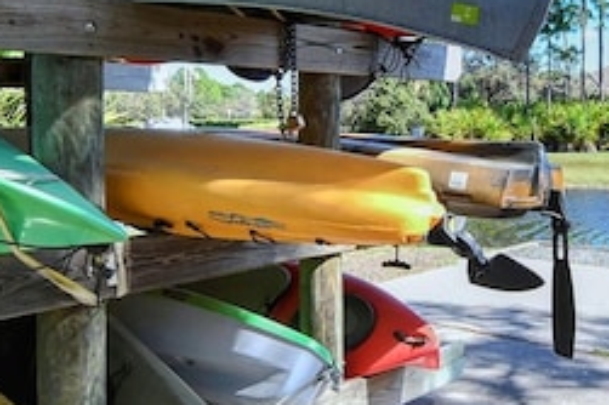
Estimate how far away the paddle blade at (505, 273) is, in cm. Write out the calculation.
Edges: (466, 271), (543, 278)
Real size: about 25.1 cm
Apparent size = sqrt((543 - 466)^2 + (278 - 271)^2) = 77 px
Focal length: about 810 px
Distance = focal length * real size / apparent size = 810 * 25.1 / 77 = 264.0 cm
